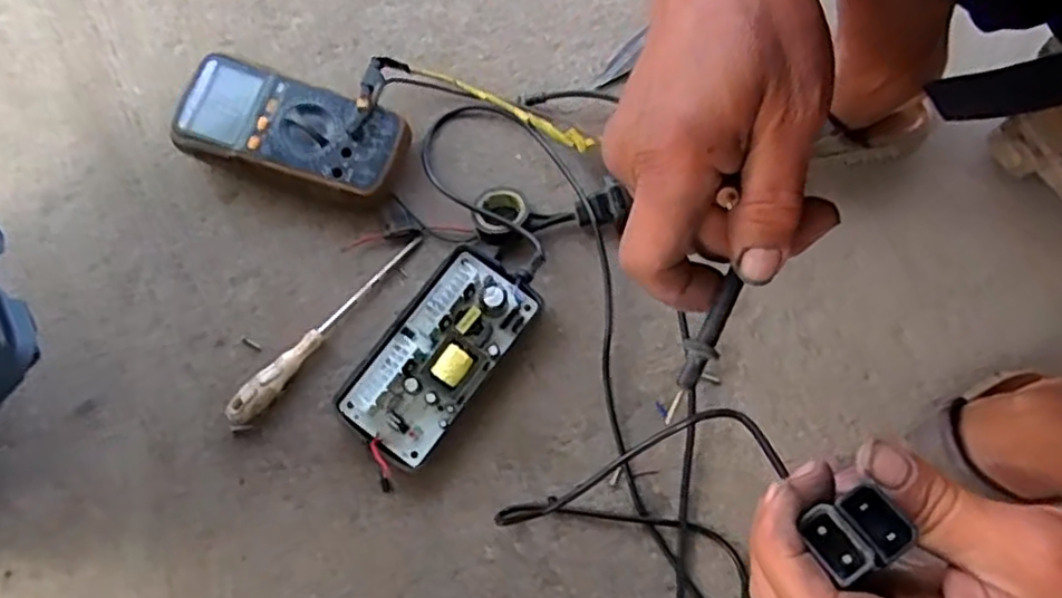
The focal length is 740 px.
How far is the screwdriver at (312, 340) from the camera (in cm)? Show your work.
Opposite edges: (416, 236), (234, 432)
Actual span across the line of sight ≈ 21.9 cm
Span in the image = √((416 - 234)² + (432 - 236)²) = 267 px
Distance from the camera = focal length × actual span / span in the image = 740 × 21.9 / 267 = 60.7 cm
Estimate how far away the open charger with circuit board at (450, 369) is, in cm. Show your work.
Opposite edges: (501, 265), (366, 440)
Actual span across the line of sight ≈ 17.6 cm
Span in the image = √((501 - 366)² + (440 - 265)²) = 221 px
Distance from the camera = focal length × actual span / span in the image = 740 × 17.6 / 221 = 58.9 cm
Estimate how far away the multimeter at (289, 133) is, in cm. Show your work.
Opposite edges: (182, 96), (395, 164)
Actual span across the line of sight ≈ 19.2 cm
Span in the image = √((395 - 182)² + (164 - 96)²) = 224 px
Distance from the camera = focal length × actual span / span in the image = 740 × 19.2 / 224 = 63.4 cm
